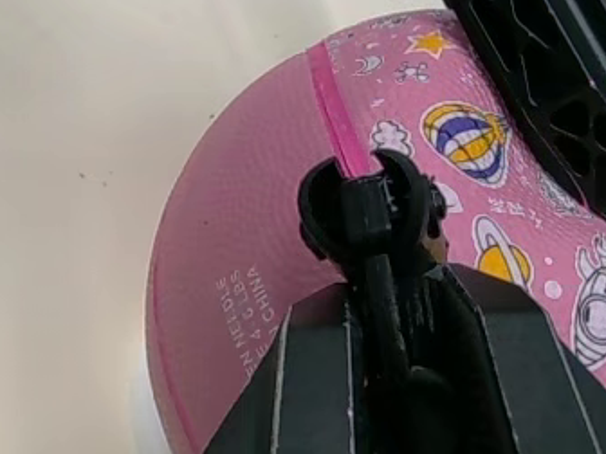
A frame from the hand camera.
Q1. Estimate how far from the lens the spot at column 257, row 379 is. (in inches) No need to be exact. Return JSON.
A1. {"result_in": 3}

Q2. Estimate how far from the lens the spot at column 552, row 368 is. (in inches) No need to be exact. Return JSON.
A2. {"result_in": 3}

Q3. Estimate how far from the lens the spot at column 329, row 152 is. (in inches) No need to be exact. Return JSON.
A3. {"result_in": 5}

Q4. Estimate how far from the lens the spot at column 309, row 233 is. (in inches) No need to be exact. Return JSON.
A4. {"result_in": 4}

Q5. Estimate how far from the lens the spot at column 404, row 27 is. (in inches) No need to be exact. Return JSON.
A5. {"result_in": 6}

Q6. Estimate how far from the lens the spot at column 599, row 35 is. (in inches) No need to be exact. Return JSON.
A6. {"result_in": 5}

